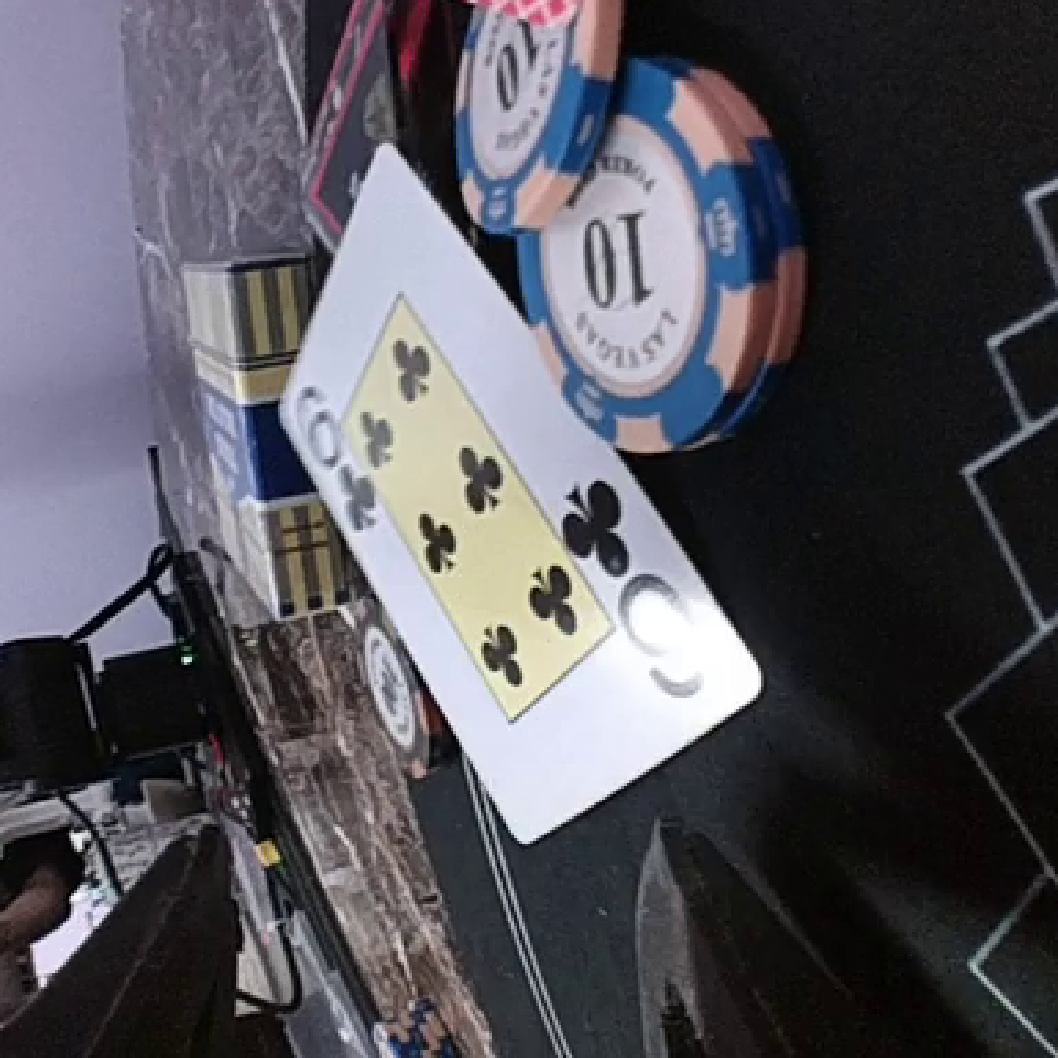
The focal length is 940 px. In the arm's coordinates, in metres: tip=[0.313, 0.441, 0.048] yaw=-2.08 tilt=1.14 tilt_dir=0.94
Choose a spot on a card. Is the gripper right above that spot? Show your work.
Card: at (575, 649)
Spot straight below the gripper: (682, 788)
Error right in the image ~ -0.019 m
Error up in the image ~ 0.011 m
Image right, in the arm's axes = (cos(yaw), sin(yaw)) = (cos(-2.08), sin(-2.08)) = (-0.487, -0.873)
Image up, in the arm's axes = (-sin(yaw), cos(yaw)) = (0.873, -0.487)
Move = error right * image right + error up * image up = -0.019 * (-0.487, -0.873) + 0.011 * (0.873, -0.487) = (0.019, 0.011) m
New position = tip + move = (0.313, 0.441) + (0.019, 0.011) = (0.332, 0.452) m
Distance to move = sqrt(0.019**2 + 0.011**2) = 0.022 m
Lined up (within 0.02 m)? 0.022 >= 0.02, so no
